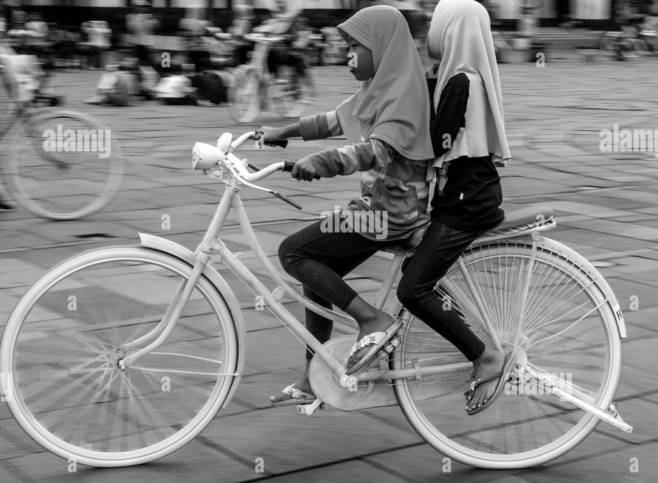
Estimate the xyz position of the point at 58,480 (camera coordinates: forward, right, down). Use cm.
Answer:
(340, -84, 74)

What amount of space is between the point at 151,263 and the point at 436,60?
1.10 metres

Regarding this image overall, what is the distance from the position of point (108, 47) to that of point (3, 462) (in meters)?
21.1

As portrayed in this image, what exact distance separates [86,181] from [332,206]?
1773mm

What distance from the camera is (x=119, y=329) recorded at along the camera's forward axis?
11.3 feet

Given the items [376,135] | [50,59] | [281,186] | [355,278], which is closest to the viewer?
[376,135]

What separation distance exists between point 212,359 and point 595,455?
133 cm

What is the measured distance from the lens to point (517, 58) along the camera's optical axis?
30.1 m

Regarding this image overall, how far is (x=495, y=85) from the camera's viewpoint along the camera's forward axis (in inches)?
133

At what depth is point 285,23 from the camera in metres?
13.6

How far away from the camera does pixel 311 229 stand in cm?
344

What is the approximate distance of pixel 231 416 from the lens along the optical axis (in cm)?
399

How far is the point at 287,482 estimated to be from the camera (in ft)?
11.2

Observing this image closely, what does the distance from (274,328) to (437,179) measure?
1861 mm

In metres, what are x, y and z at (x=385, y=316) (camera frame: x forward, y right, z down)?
(3.44, 0.18, 0.24)

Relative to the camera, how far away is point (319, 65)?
26.6m

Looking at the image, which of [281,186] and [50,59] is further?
[50,59]

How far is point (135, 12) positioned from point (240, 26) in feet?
34.9

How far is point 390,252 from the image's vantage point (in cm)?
348

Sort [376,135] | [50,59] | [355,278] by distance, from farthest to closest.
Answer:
[50,59] → [355,278] → [376,135]

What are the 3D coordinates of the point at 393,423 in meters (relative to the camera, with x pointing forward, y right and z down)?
(3.94, 0.23, 0.66)

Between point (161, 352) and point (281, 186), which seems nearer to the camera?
point (161, 352)

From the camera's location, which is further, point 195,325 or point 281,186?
point 281,186
